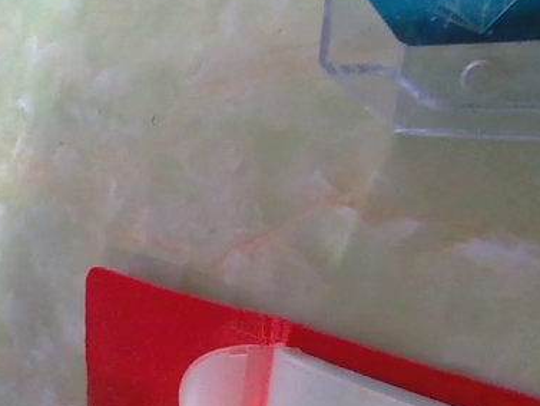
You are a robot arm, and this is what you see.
**distance camera the surface at 268,273
I need it in mm. Format: JSON**
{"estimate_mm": 146}

**Of the surface at 172,343 and the surface at 430,221, which sits deeper in the scene? Format: JSON**
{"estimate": "surface at 172,343"}

**Say how far the surface at 268,273 is from the surface at 430,221. I need it in mm. Format: JSON**
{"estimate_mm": 45}

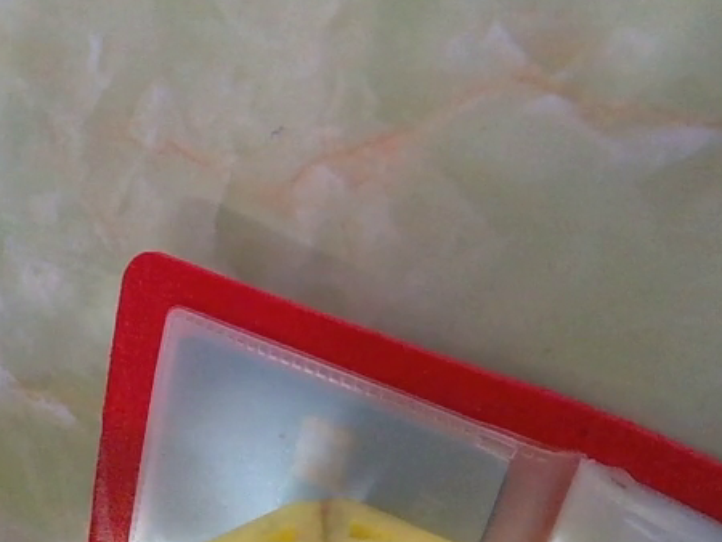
**distance camera the surface at 353,45
I need it in mm. Format: JSON**
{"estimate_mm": 94}

**Of the surface at 273,392 and the surface at 684,215, which sits deeper in the scene? Format: JSON**
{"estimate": "surface at 273,392"}

**Say how far the surface at 684,215 is from the surface at 190,44. I need it in mm. Format: JSON**
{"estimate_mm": 83}

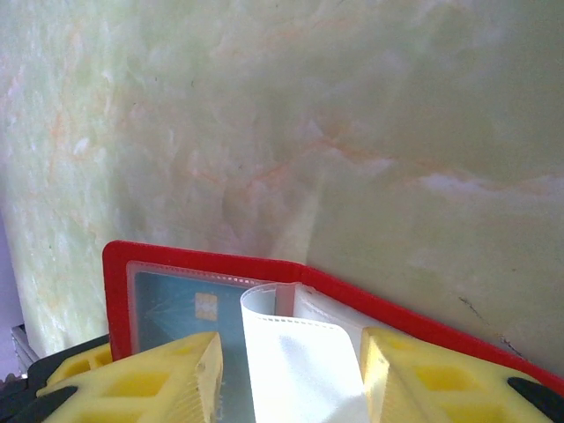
**distance camera the surface at 48,213
I need it in mm. Format: JSON**
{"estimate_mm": 308}

**Of the surface at 233,370 and the surface at 25,70, which sits deeper in the scene? Format: JSON**
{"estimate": "surface at 25,70"}

**Say how far the surface at 48,213 is from the surface at 25,70. I need it in mm. Format: JSON**
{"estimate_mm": 121}

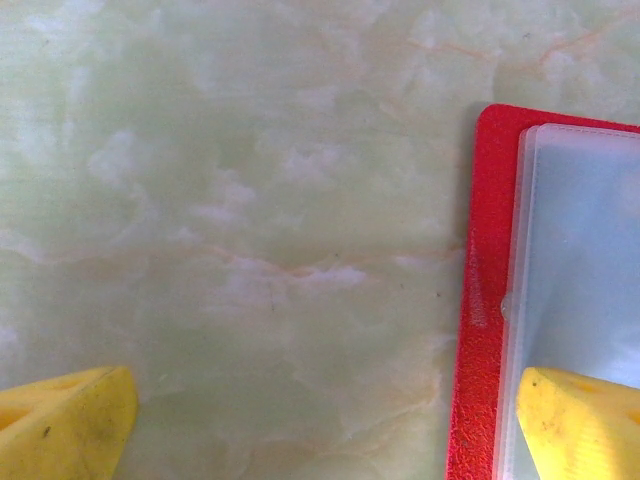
**distance camera the surface at 201,285
I need it in mm. Format: JSON**
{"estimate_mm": 99}

**Say how far the surface at 201,285 is from the surface at 70,454. I need it in mm. Format: JSON**
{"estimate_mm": 42}

